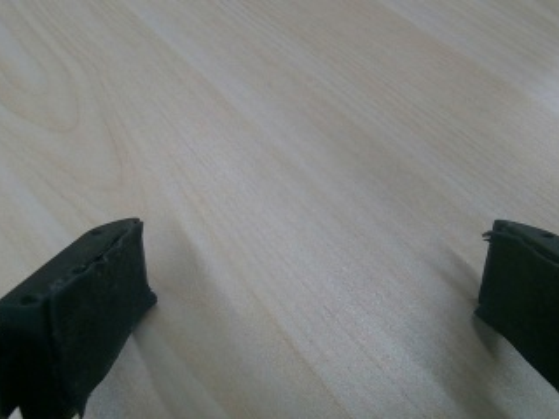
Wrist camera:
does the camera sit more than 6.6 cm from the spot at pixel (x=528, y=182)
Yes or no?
yes

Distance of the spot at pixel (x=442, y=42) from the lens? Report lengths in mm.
That's 149 mm.

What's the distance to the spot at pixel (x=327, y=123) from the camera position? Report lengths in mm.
About 130 mm.

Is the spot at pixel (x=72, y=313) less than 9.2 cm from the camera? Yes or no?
yes

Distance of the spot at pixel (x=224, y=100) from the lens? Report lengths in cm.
13.5 cm or so.

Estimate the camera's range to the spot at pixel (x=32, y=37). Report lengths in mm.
149 mm from the camera.

